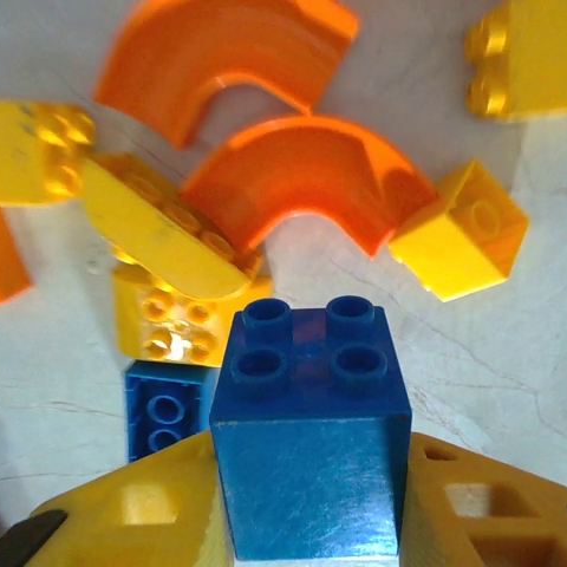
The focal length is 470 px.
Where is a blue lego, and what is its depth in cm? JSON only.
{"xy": [311, 416], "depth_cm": 7.1}
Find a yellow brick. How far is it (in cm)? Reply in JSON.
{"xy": [461, 242], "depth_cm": 14.7}
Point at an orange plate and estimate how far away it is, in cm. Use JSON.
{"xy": [180, 50], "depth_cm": 14.5}
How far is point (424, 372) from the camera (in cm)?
19.6
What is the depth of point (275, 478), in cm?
7.4
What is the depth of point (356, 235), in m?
0.156
